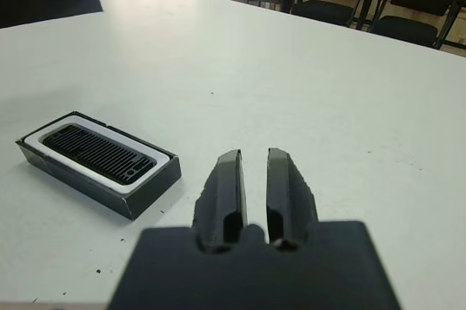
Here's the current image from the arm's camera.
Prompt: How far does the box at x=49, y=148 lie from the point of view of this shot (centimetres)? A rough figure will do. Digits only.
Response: 18

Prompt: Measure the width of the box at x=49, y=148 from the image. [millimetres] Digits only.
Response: 53

